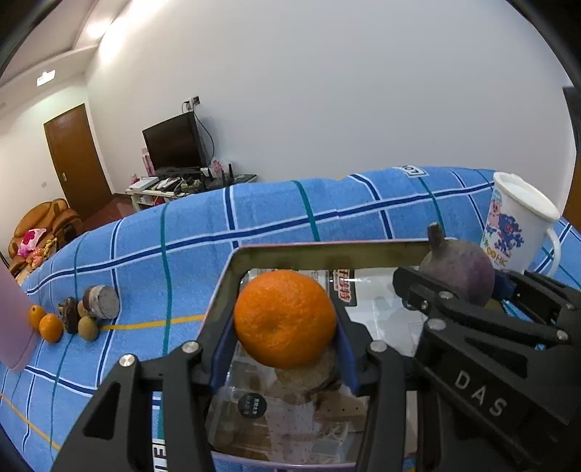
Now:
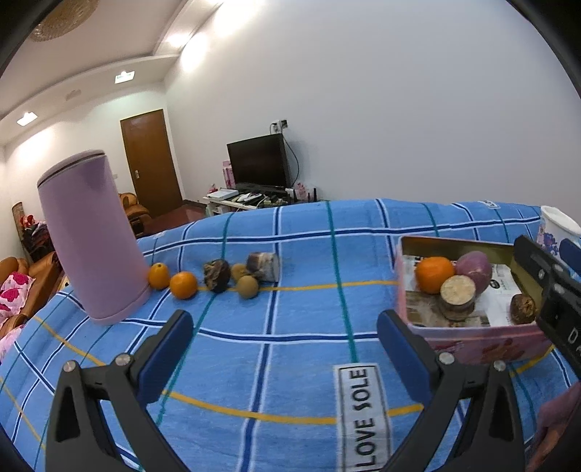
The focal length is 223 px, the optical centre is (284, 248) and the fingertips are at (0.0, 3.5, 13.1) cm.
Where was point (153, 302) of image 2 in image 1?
[38, 347]
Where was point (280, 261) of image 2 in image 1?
[118, 292]
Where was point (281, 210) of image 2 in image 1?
[120, 225]
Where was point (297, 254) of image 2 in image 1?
[133, 281]
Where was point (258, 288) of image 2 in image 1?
[98, 328]
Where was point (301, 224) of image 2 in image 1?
[135, 241]
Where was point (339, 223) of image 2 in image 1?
[174, 232]
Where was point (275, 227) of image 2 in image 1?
[112, 249]
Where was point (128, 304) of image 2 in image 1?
[24, 350]
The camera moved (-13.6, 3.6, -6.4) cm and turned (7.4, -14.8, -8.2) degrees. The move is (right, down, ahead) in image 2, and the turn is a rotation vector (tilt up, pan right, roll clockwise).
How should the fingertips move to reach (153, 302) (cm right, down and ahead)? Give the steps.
Match in image 1: (38, 347)
Lens distortion: too large to triangulate
Depth by eye ≈ 26.6 cm
Right of the camera ≈ -18.3 cm
Down from the camera ≈ 7.6 cm
From the fingertips = (right, down, depth) − fingertips = (-18.3, 7.6, 26.6) − (0.0, 3.5, 13.1) = (-18.3, 4.1, 13.5) cm
Would the fingertips close on that exact spot? no
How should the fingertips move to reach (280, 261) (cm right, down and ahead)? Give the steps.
Match in image 1: (118, 292)
Lens distortion: too large to triangulate
Depth by eye ≈ 30.1 cm
Right of the camera = (x − centre x) × depth / focal length = (280 − 284) × 30.1 / 223 = -0.5 cm
Down from the camera = (y − centre y) × depth / focal length = (261 − 248) × 30.1 / 223 = 1.8 cm
From the fingertips = (right, down, depth) − fingertips = (-0.5, 1.8, 30.1) − (0.0, 3.5, 13.1) = (-0.5, -1.7, 17.0) cm
Would the fingertips close on that exact spot? no
